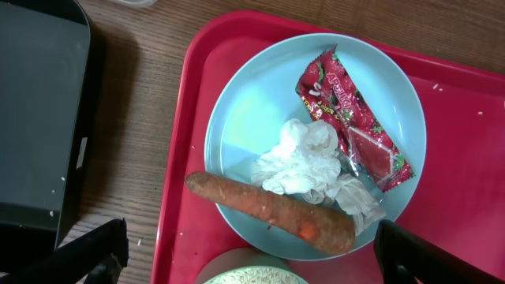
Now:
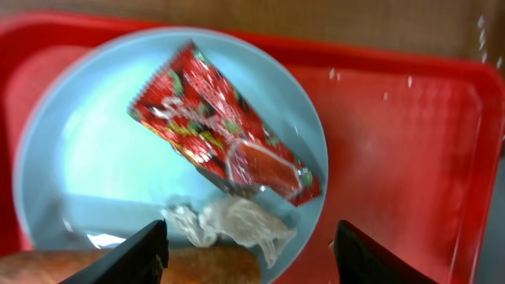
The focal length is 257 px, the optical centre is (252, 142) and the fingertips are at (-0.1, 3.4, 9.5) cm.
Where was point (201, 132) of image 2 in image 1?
[334, 113]
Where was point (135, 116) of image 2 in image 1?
[298, 90]
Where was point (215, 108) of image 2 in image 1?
[339, 99]
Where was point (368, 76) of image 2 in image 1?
[467, 93]
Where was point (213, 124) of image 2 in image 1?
[337, 111]
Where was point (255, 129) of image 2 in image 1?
[364, 120]
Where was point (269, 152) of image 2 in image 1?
[371, 139]
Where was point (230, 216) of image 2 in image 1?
[341, 188]
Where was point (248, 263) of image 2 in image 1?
[349, 224]
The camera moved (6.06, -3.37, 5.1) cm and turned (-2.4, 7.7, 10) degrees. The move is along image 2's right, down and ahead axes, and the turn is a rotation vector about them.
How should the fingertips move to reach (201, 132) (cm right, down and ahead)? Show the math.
Match in image 1: (334, 113)
Lens distortion: small
With the camera's turn undone = (334, 113) rotated by (2.4, -7.7, -10) degrees = (291, 93)
Disparity in x = 291 − 201 = 90 px
Pixels from centre = 291 − 252 = 39 px
Depth = (focal length × move right − pixels from centre × move ahead) ÷ disparity = (257 × 6.06 − 39 × 5.1) ÷ 90 = (1557.42 − 198.9) ÷ 90 = 1358.52 ÷ 90 = 15.1 cm
Right of the camera = (x − centre x) × depth ÷ focal length = (201 − 252) × 15.1 ÷ 257 = -3.0 cm
Down from the camera = (y − centre y) × depth ÷ focal length = (132 − 142) × 15.1 ÷ 257 = -0.6 cm
From the fingertips = (right, down, depth) − fingertips = (-3.0, -0.6, 15.1) − (-0.1, 3.4, 9.5) = (-2.9, -4.0, 5.6) cm
Between the fingers? no
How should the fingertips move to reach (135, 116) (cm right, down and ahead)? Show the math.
Match in image 1: (298, 90)
Lens distortion: small
With the camera's turn undone = (298, 90) rotated by (2.4, -7.7, -10) degrees = (253, 75)
Disparity in x = 253 − 135 = 118 px
Pixels from centre = 253 − 252 = 1 px
Depth = (focal length × move right − pixels from centre × move ahead) ÷ disparity = (257 × 6.06 − 1 × 5.1) ÷ 118 = (1557.42 − 5.1) ÷ 118 = 1552.32 ÷ 118 = 13.2 cm
Right of the camera = (x − centre x) × depth ÷ focal length = (135 − 252) × 13.2 ÷ 257 = -6.0 cm
Down from the camera = (y − centre y) × depth ÷ focal length = (116 − 142) × 13.2 ÷ 257 = -1.3 cm
From the fingertips = (right, down, depth) − fingertips = (-6.0, -1.3, 13.2) − (-0.1, 3.4, 9.5) = (-5.9, -4.7, 3.7) cm
Between the fingers? no
